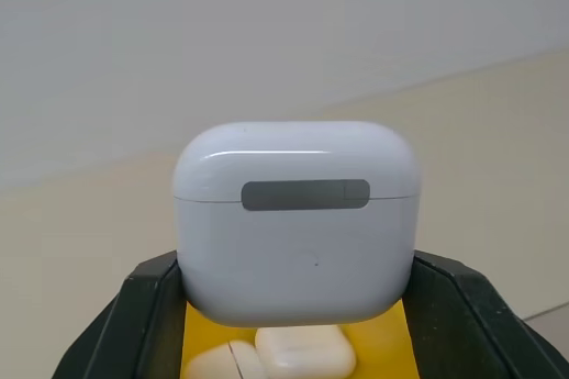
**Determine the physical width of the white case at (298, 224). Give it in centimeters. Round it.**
5cm

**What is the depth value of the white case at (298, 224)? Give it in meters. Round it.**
0.08m

